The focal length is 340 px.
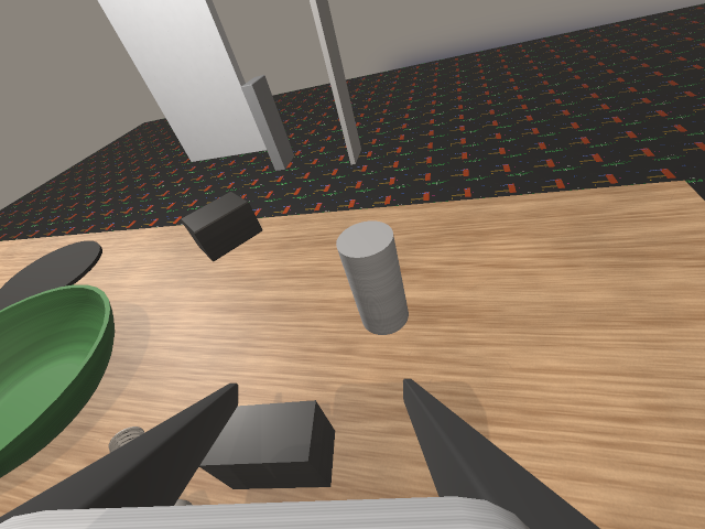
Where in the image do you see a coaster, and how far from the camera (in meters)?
(52,271), 0.353 meters

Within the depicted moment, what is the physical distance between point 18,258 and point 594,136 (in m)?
2.416

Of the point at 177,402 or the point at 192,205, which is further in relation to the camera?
the point at 192,205

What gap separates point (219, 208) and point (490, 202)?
9.16 inches

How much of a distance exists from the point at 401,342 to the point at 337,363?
0.039 m

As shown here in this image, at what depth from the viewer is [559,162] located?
1782 millimetres

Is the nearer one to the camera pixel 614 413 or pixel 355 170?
pixel 614 413

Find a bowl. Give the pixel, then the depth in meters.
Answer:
[46, 362], 0.247 meters

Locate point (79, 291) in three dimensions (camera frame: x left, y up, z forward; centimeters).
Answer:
(19.8, -2.0, 24.5)

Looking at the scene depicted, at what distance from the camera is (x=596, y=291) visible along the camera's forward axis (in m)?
0.189

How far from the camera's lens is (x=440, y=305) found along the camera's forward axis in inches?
8.14

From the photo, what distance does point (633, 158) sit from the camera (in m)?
1.659

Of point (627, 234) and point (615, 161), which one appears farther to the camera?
point (615, 161)

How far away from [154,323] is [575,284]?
0.950 ft

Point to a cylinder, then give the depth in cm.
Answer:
(375,276), 16.9 cm

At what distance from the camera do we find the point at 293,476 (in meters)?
0.140

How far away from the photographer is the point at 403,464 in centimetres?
14.7

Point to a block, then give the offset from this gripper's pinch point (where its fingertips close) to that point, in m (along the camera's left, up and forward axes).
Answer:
(273,447), offset (0.019, -0.023, 0.003)

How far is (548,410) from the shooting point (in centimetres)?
15.0

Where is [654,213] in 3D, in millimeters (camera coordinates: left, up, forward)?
(-199, 34, 222)

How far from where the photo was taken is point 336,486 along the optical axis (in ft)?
0.483
